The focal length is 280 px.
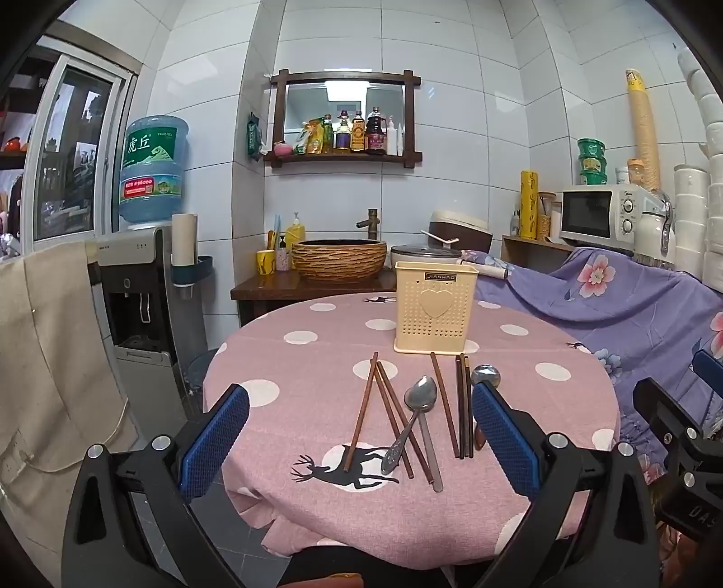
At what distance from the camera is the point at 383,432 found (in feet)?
0.97

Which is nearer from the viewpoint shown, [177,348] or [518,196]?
[177,348]

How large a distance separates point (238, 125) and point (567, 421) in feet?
4.13

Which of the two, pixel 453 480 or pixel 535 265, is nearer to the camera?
pixel 453 480

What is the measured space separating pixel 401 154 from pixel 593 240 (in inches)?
37.56

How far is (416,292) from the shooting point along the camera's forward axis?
45.6 centimetres

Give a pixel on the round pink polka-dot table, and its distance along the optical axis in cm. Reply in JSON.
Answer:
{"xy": [307, 362], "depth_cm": 45.5}

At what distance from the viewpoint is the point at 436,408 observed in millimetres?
335

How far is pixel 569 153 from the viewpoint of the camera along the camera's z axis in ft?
3.00

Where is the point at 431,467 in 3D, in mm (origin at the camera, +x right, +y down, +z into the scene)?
(72, 165, 240)

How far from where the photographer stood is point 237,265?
1.00 m

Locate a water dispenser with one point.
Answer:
(135, 281)

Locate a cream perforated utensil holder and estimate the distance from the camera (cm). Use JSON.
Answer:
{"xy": [436, 311], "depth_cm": 46.2}

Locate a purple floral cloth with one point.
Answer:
[633,308]

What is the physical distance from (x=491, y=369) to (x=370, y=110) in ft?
4.50

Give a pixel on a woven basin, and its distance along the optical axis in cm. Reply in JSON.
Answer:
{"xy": [339, 260], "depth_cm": 95.6}

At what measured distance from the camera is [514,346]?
1.641 ft

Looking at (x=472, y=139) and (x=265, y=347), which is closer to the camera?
(x=265, y=347)

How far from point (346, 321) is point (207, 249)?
2.250ft

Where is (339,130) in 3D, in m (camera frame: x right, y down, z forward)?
(-0.105, -0.823, 1.132)

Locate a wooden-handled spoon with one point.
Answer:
(486, 376)

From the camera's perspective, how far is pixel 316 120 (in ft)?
3.65

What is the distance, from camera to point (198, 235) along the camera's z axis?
3.046ft
